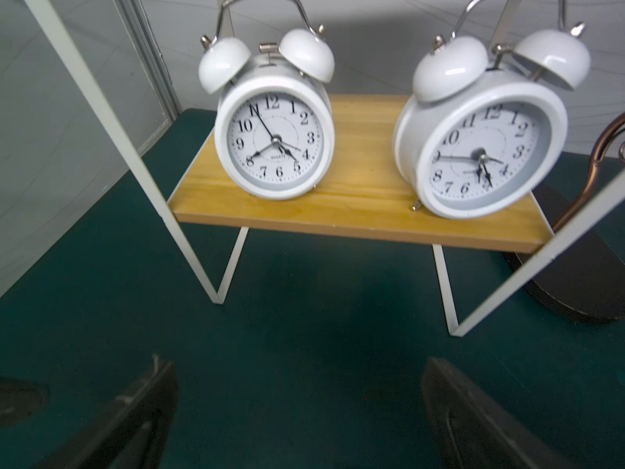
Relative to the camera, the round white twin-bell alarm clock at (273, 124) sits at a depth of 178 millimetres.
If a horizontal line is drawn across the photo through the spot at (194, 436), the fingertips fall above it.
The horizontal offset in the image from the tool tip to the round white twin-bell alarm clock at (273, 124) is 18 millimetres left.
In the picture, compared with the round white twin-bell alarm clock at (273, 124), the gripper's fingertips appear lower.
